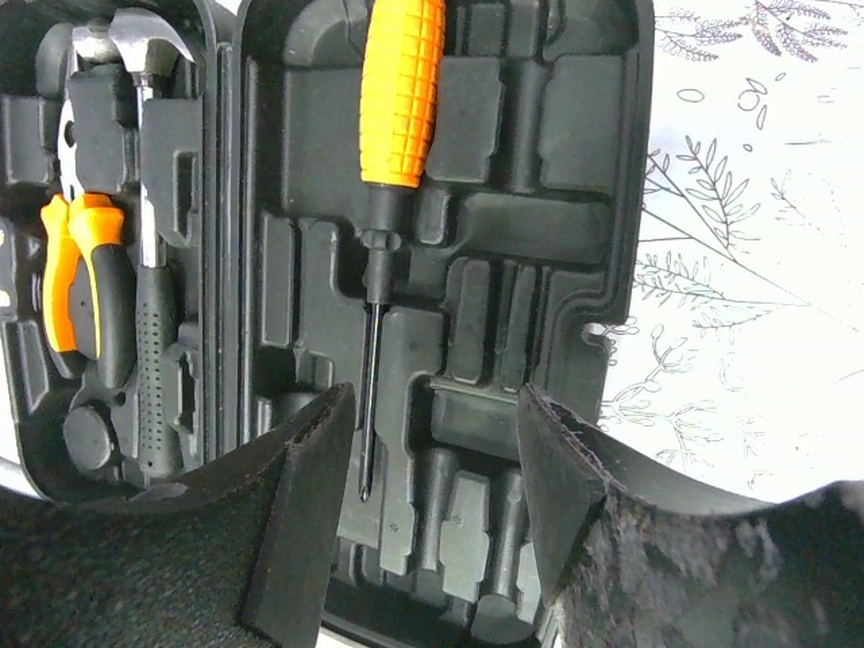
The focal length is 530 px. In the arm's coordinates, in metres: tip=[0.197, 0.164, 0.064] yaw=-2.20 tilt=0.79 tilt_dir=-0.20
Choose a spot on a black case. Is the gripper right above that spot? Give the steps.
Black case: at (517, 259)
Where the gripper would land: (475, 369)
Error right in the picture ≈ 0.013 m
Error up in the picture ≈ 0.037 m
Picture right, in the arm's axes = (cos(yaw), sin(yaw)) = (cos(-2.20), sin(-2.20)) = (-0.589, -0.808)
Picture up, in the arm's axes = (-sin(yaw), cos(yaw)) = (0.808, -0.589)
Move = error right · picture right + error up · picture up = 0.013 · (-0.589, -0.808) + 0.037 · (0.808, -0.589) = (0.022, -0.032) m
Goal = tip + move = (0.197, 0.164) + (0.022, -0.032) = (0.219, 0.132) m
Length of the move = √(0.022² + (-0.032)²) = 0.039 m
Lined up (within 0.02 m)? 0.039 ≥ 0.02, so no
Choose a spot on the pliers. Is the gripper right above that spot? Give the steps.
Pliers: at (83, 222)
Where the gripper would land: (475, 369)
Error right in the picture ≈ -0.188 m
Error up in the picture ≈ 0.053 m
Picture right, in the arm's axes = (cos(yaw), sin(yaw)) = (cos(-2.20), sin(-2.20)) = (-0.589, -0.808)
Picture up, in the arm's axes = (-sin(yaw), cos(yaw)) = (0.808, -0.589)
Move = error right · picture right + error up · picture up = -0.188 · (-0.589, -0.808) + 0.053 · (0.808, -0.589) = (0.154, 0.121) m
Goal = tip + move = (0.197, 0.164) + (0.154, 0.121) = (0.351, 0.285) m
Length of the move = √(0.154² + 0.121²) = 0.196 m
Lined up (within 0.02 m)? 0.196 ≥ 0.02, so no
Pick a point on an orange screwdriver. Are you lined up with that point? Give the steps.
Orange screwdriver: at (407, 27)
Where the gripper would land: (475, 369)
Error right in the picture ≈ -0.021 m
Error up in the picture ≈ 0.110 m
Picture right, in the arm's axes = (cos(yaw), sin(yaw)) = (cos(-2.20), sin(-2.20)) = (-0.589, -0.808)
Picture up, in the arm's axes = (-sin(yaw), cos(yaw)) = (0.808, -0.589)
Move = error right · picture right + error up · picture up = -0.021 · (-0.589, -0.808) + 0.110 · (0.808, -0.589) = (0.101, -0.048) m
Goal = tip + move = (0.197, 0.164) + (0.101, -0.048) = (0.298, 0.116) m
Length of the move = √(0.101² + (-0.048)²) = 0.112 m
Lined up (within 0.02 m)? 0.112 ≥ 0.02, so no
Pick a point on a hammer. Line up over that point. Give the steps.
Hammer: at (151, 46)
Where the gripper would land: (475, 369)
Error right in the picture ≈ -0.139 m
Error up in the picture ≈ 0.123 m
Picture right, in the arm's axes = (cos(yaw), sin(yaw)) = (cos(-2.20), sin(-2.20)) = (-0.589, -0.808)
Picture up, in the arm's axes = (-sin(yaw), cos(yaw)) = (0.808, -0.589)
Move = error right · picture right + error up · picture up = -0.139 · (-0.589, -0.808) + 0.123 · (0.808, -0.589) = (0.181, 0.040) m
Goal = tip + move = (0.197, 0.164) + (0.181, 0.040) = (0.378, 0.204) m
Length of the move = √(0.181² + 0.040²) = 0.185 m
Lined up before moving (within 0.02 m)? 0.185 ≥ 0.02, so no
